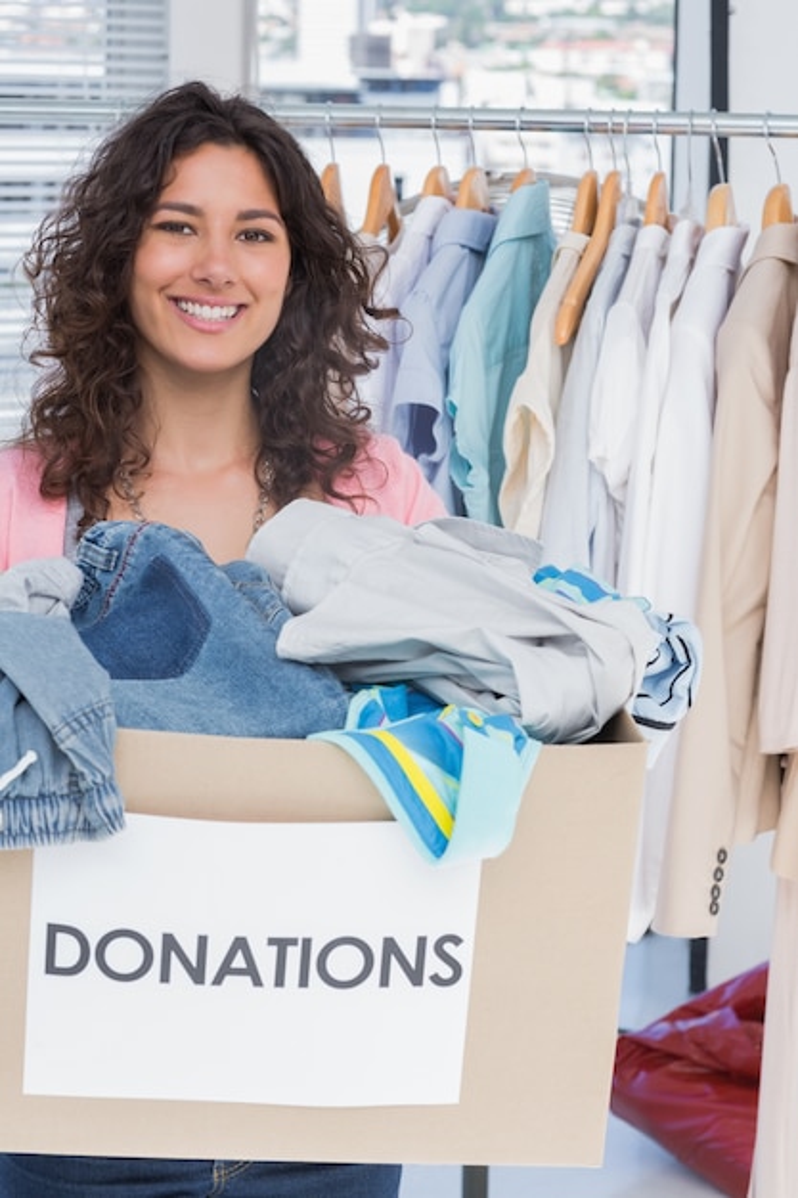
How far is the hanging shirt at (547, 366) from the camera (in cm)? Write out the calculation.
Endpoints: (569, 231), (522, 537)
Real span ≈ 38.0 cm
Span in pixels = √((569 - 522)² + (537 - 231)²) = 310 px
Focal length ≈ 1690 px
Distance from the camera = focal length × real span / span in pixels = 1690 × 38.0 / 310 = 207.2 cm
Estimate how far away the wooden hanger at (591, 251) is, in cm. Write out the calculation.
Endpoints: (619, 173), (559, 347)
Real span ≈ 23.2 cm
Span in pixels = √((619 - 559)² + (347 - 173)²) = 184 px
Distance from the camera = focal length × real span / span in pixels = 1690 × 23.2 / 184 = 213.1 cm
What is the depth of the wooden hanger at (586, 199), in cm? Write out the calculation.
Endpoints: (591, 170), (579, 235)
Real span ≈ 8.5 cm
Span in pixels = √((591 - 579)² + (235 - 170)²) = 66 px
Distance from the camera = focal length × real span / span in pixels = 1690 × 8.5 / 66 = 217.7 cm
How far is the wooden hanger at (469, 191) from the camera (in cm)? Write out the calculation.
Endpoints: (473, 166), (473, 210)
Real span ≈ 5.8 cm
Span in pixels = 210 - 166 = 44 px
Distance from the camera = focal length × real span / span in pixels = 1690 × 5.8 / 44 = 222.8 cm
